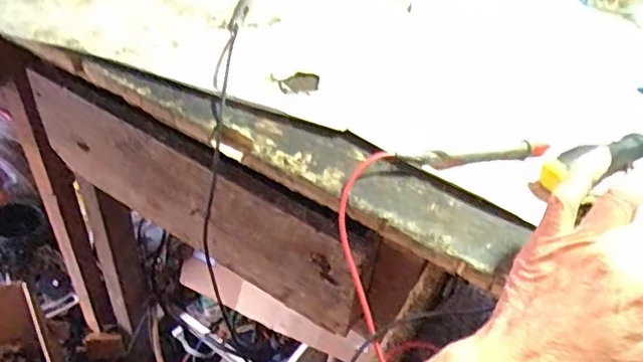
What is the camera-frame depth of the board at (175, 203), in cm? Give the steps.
Edges: (35, 98), (353, 288)
Physical span parallel to the image plane ~ 36.7 cm
Span in pixels = sqrt((353 - 35)**2 + (288 - 98)**2) = 370 px
Focal length ~ 560 px
Distance from the camera = focal length * physical span / span in pixels = 560 * 36.7 / 370 = 55.5 cm
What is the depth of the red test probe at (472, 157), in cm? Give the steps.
Edges: (399, 159), (549, 144)
Physical span parallel to the image plane ~ 11.1 cm
Span in pixels = sqrt((549 - 399)**2 + (159 - 144)**2) = 151 px
Distance from the camera = focal length * physical span / span in pixels = 560 * 11.1 / 151 = 41.2 cm
